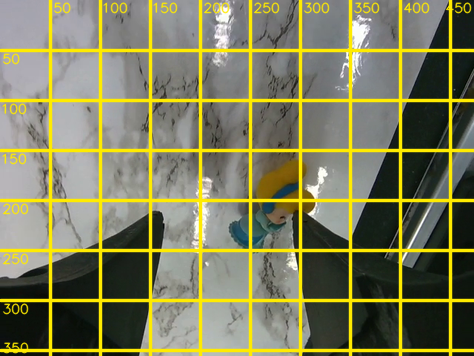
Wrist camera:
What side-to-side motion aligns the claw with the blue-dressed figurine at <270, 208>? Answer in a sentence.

The horizontal offset in the image from the tool tip to the blue-dressed figurine at <270, 208> is 23mm to the right.

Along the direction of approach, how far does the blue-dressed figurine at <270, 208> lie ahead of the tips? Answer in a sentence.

The forward offset of the blue-dressed figurine at <270, 208> from the gripper's fingertips along the approach axis is 8mm.

